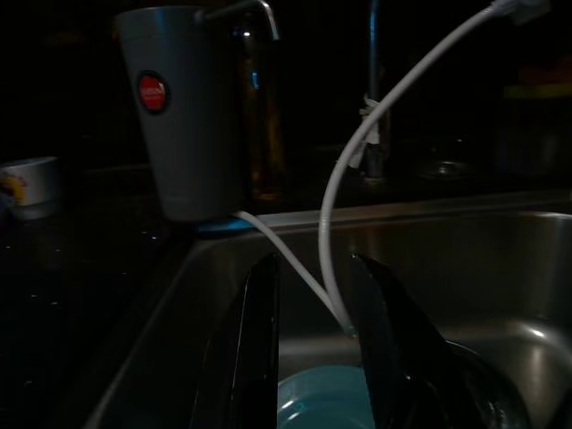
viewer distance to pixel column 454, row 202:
0.497 meters.
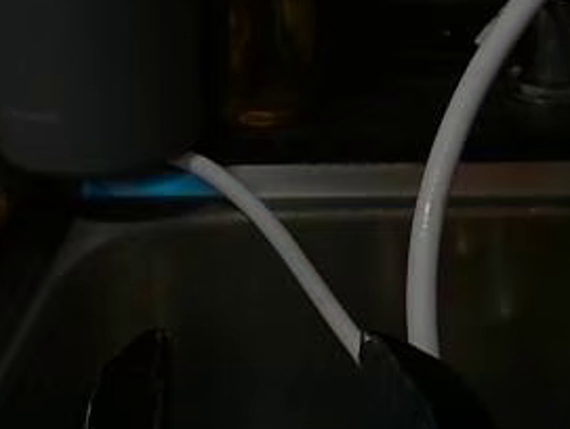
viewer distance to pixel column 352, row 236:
0.457 meters.
